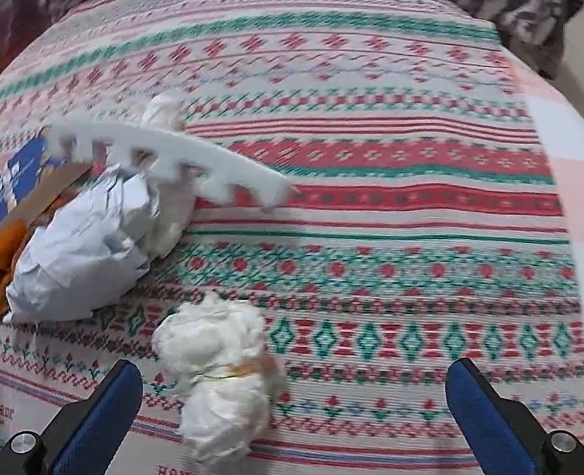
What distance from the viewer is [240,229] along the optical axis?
0.593 ft

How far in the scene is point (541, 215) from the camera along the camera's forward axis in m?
0.16

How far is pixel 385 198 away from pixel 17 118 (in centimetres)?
33.7

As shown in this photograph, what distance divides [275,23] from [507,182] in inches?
7.73

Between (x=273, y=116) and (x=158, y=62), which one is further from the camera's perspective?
(x=158, y=62)

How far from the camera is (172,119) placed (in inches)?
7.44

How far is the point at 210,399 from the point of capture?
114 mm

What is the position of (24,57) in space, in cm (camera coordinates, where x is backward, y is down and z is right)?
(-33.8, -22.8, -32.8)

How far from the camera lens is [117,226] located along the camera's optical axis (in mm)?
139

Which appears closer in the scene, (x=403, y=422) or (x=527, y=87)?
(x=403, y=422)

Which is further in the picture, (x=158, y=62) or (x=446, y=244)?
(x=158, y=62)

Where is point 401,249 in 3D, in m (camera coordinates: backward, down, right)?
(-0.164, 0.005, 0.049)

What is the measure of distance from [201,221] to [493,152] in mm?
160

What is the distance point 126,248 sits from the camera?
0.14 m

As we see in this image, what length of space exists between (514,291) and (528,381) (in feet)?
0.13

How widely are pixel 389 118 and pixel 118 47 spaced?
243mm

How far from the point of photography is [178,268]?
17.6 centimetres

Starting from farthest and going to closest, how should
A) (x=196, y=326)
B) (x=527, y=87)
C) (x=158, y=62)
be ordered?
(x=158, y=62) → (x=527, y=87) → (x=196, y=326)

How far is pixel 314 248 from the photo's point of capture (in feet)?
0.56

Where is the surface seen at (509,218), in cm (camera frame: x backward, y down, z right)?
(-16.2, -1.1, 10.6)

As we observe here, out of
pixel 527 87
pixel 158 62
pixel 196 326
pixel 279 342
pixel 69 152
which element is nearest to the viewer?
pixel 196 326

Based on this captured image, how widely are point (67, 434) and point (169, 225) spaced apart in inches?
4.53

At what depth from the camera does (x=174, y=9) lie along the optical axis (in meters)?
0.30
